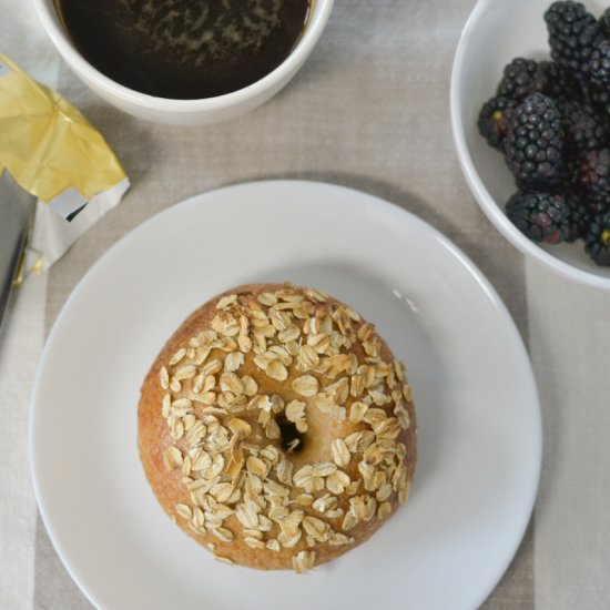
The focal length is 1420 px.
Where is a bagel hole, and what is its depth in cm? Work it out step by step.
Location: (290, 436)
Edges: (280, 417), (297, 453)
Span in pixels = √((297 − 280)² + (453 − 417)²) = 40 px
Real span ≈ 1.4 cm
Depth = focal length × real span / span in pixels = 1420 × 1.4 / 40 = 49.7 cm
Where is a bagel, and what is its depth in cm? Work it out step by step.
Location: (277, 428)
Edges: (220, 295), (335, 557)
Span in pixels = √((335 − 220)² + (557 − 295)²) = 286 px
Real span ≈ 9.9 cm
Depth = focal length × real span / span in pixels = 1420 × 9.9 / 286 = 49.2 cm
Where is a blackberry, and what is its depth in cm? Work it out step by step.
Location: (535, 143)
Edges: (535, 93), (535, 187)
Span in pixels = 187 − 93 = 94 px
Real span ≈ 3.3 cm
Depth = focal length × real span / span in pixels = 1420 × 3.3 / 94 = 49.9 cm
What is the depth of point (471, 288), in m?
0.534
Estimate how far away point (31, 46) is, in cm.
55.5
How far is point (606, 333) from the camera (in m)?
0.550
